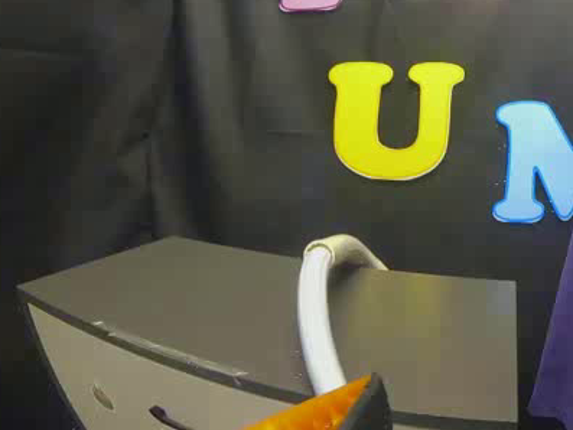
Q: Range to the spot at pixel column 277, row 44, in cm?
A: around 111.4 cm
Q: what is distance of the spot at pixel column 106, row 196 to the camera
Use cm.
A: around 113.6 cm
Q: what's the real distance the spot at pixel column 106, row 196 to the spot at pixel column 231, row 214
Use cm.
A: around 33.3 cm
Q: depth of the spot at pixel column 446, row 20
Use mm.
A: around 981 mm
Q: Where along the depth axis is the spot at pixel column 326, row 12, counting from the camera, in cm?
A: around 107.7 cm
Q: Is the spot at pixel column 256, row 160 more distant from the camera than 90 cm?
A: yes
